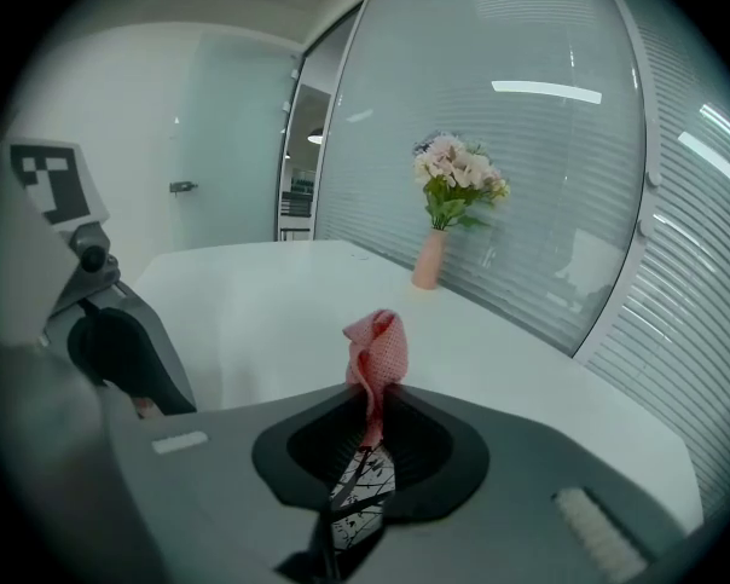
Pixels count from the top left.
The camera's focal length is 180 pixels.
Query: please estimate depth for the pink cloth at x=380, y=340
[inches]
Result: Roughly 4.2 in
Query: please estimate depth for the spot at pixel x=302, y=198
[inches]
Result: Roughly 72.9 in
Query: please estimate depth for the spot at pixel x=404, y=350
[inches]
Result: Roughly 4.1 in
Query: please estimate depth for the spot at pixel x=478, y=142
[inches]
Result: Roughly 11.5 in
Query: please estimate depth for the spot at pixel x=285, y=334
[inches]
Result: Roughly 7.9 in
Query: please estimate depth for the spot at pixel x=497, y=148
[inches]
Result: Roughly 10.4 in
